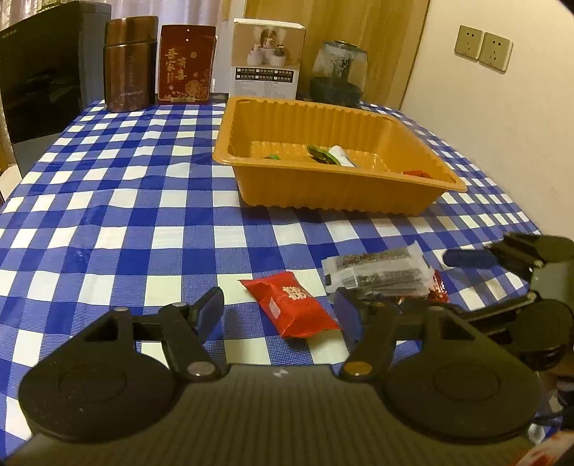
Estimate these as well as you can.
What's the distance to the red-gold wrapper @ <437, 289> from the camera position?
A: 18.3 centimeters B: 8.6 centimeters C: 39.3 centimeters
A
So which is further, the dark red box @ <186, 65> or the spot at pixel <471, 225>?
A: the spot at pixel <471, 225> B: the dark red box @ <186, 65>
B
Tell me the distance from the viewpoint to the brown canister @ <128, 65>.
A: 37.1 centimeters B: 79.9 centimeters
A
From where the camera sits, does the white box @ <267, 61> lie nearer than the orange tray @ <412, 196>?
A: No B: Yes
A
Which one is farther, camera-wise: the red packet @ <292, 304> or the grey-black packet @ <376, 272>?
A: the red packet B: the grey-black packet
B
